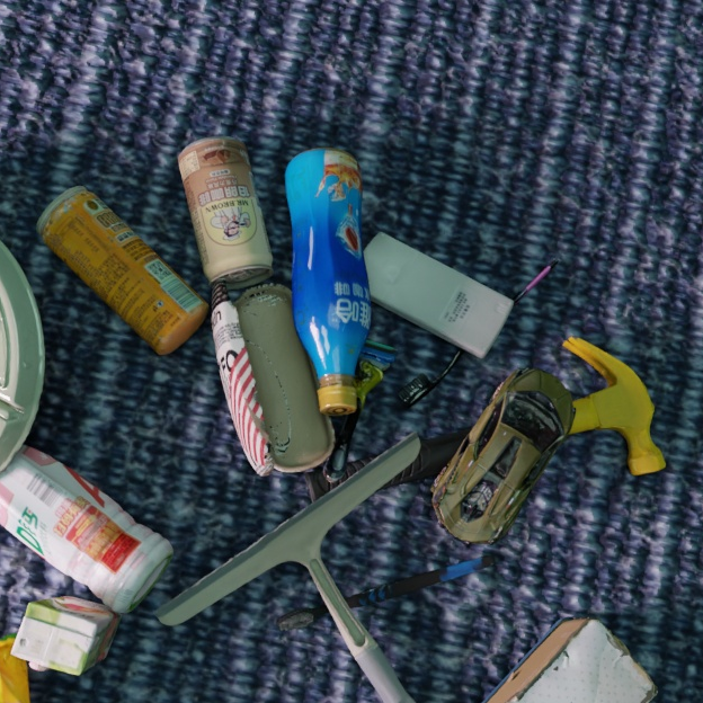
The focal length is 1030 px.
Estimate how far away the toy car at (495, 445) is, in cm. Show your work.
Edge pixels: (554, 376), (453, 537)
Real size ≈ 15.2 cm
Size in pixels = √((554 − 453)² + (537 − 376)²) = 190 px
Depth = focal length × real size ÷ size in pixels = 1030 × 15.2 ÷ 190 = 82.4 cm
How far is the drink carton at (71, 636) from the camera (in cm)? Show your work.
Edge pixels: (15, 636), (113, 636)
Real size ≈ 7.3 cm
Size in pixels = 113 − 15 = 98 px
Depth = focal length × real size ÷ size in pixels = 1030 × 7.3 ÷ 98 = 76.7 cm
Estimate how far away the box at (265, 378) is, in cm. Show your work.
Edge pixels: (224, 285), (283, 472)
Real size ≈ 15.9 cm
Size in pixels = √((283 − 224)² + (472 − 285)²) = 196 px
Depth = focal length × real size ÷ size in pixels = 1030 × 15.9 ÷ 196 = 83.6 cm
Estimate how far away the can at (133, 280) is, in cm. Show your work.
Edge pixels: (51, 201), (189, 337)
Real size ≈ 15.8 cm
Size in pixels = √((189 − 51)² + (337 − 201)²) = 194 px
Depth = focal length × real size ÷ size in pixels = 1030 × 15.8 ÷ 194 = 83.9 cm
